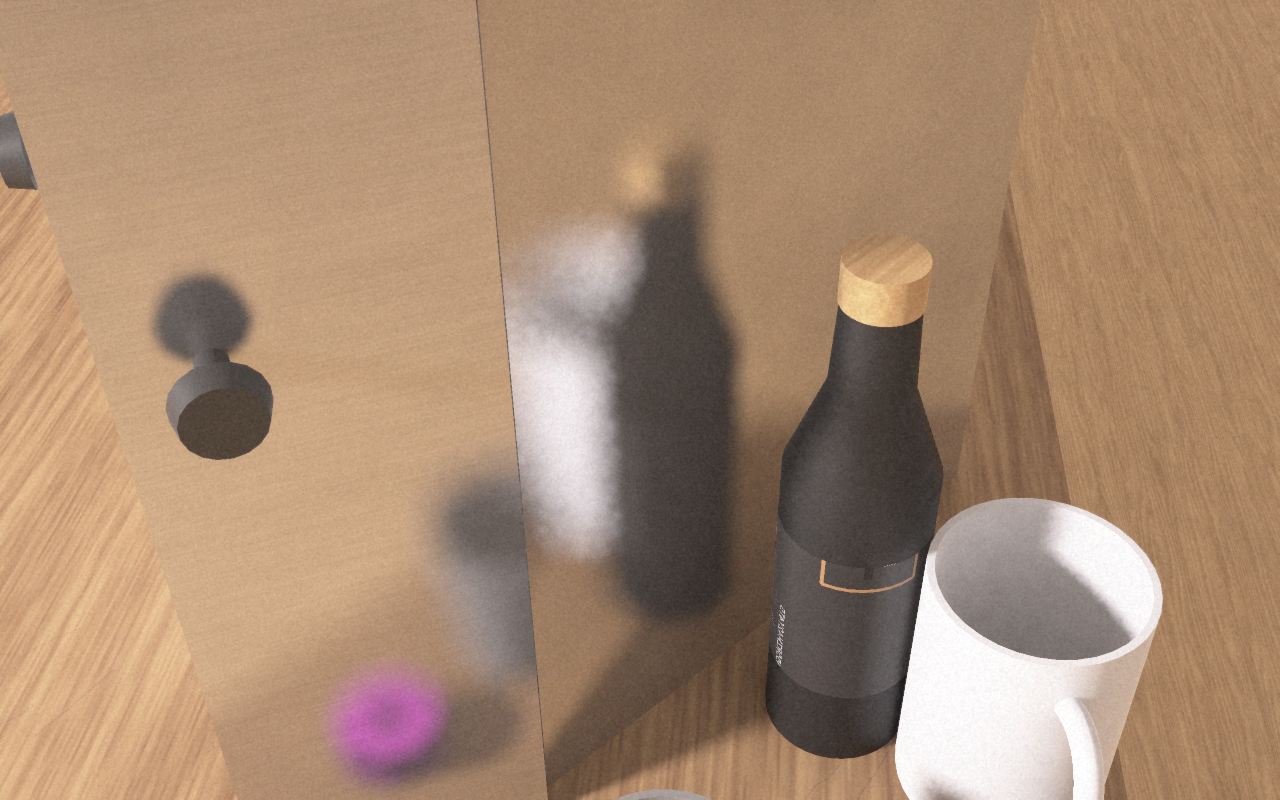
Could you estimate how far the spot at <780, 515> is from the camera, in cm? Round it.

54 centimeters

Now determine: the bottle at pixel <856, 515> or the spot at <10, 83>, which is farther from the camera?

the bottle at pixel <856, 515>

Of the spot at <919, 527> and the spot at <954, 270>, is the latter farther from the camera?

yep

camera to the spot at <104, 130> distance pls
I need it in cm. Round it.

34 centimeters

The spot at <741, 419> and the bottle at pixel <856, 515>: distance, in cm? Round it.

7 centimeters

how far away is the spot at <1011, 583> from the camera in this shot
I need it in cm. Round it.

58 centimeters

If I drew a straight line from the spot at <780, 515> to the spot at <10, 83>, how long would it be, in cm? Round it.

31 centimeters

